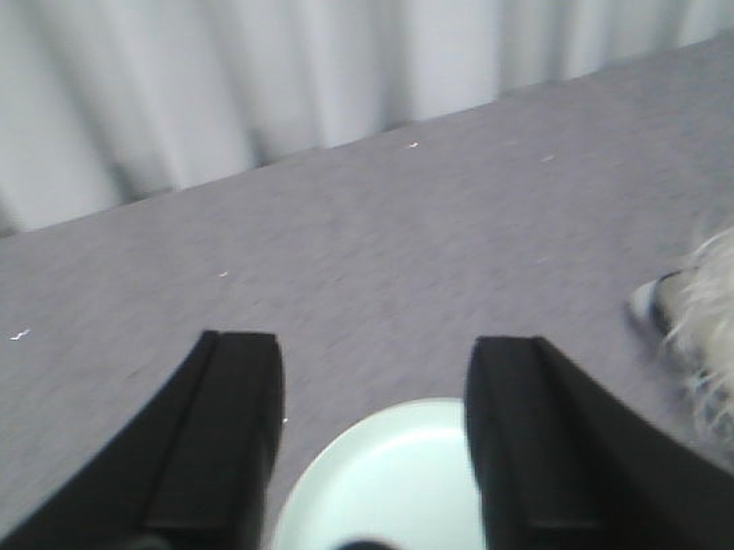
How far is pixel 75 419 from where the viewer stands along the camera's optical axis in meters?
0.443

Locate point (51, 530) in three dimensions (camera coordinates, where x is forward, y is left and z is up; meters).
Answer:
(0.070, 0.032, -0.026)

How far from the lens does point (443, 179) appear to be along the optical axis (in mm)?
564

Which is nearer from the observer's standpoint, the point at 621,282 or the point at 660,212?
the point at 621,282

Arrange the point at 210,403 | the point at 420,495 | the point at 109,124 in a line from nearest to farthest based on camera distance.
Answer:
1. the point at 210,403
2. the point at 420,495
3. the point at 109,124

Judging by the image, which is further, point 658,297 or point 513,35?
point 513,35

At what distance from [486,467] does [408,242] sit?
423mm

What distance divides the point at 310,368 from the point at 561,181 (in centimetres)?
26.5

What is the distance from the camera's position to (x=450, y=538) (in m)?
0.368

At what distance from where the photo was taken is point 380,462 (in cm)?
39.6

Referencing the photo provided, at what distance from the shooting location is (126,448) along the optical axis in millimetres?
83

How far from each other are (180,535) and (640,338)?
16.51 inches

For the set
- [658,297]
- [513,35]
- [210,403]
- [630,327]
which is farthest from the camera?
[513,35]

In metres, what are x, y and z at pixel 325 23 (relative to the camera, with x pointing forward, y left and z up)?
(0.520, 0.034, 0.203)

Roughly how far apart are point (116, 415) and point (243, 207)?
200 millimetres

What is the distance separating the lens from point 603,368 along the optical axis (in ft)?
1.408

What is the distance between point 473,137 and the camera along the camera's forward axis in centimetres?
59.8

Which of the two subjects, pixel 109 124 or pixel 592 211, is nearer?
pixel 592 211

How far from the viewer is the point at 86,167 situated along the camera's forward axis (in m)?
0.552

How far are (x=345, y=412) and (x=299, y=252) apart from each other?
14.8 centimetres

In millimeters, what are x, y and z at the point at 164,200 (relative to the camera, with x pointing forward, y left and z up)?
(578, 177, 65)

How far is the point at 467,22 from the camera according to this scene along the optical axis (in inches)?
21.98

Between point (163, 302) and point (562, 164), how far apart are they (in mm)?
348
